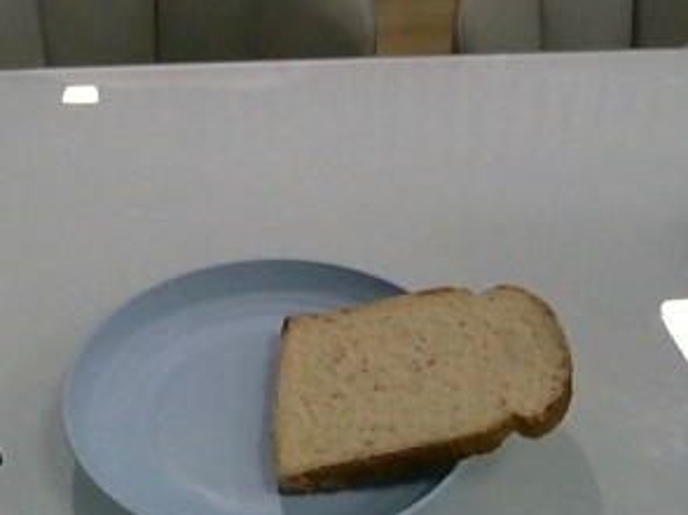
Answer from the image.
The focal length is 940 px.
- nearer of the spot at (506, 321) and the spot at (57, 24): spot at (506, 321)
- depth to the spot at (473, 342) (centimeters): 44.8
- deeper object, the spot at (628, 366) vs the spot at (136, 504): spot at (628, 366)
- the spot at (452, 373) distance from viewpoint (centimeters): 43.5
